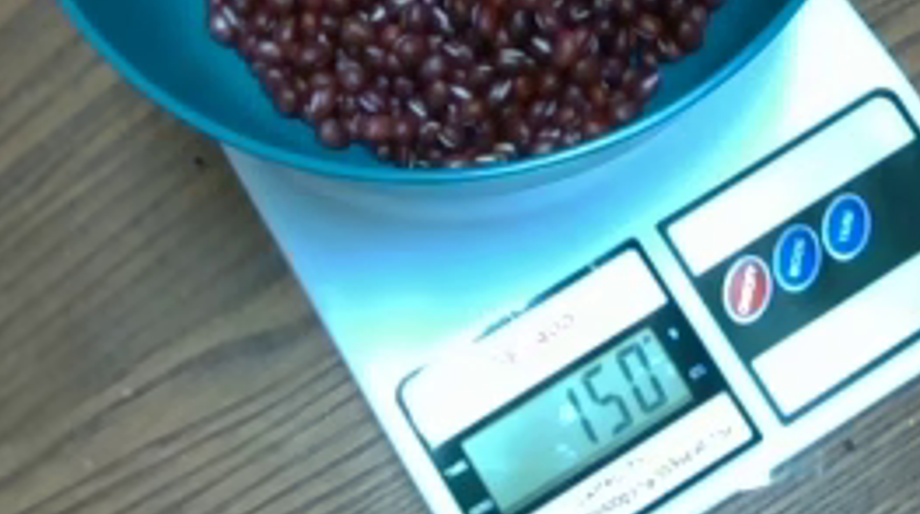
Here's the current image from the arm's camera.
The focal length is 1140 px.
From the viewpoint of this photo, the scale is 26.8 centimetres away.
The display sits 26.6 centimetres from the camera.
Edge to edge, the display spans 2.1 centimetres.
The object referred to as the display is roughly 5.3 centimetres long.
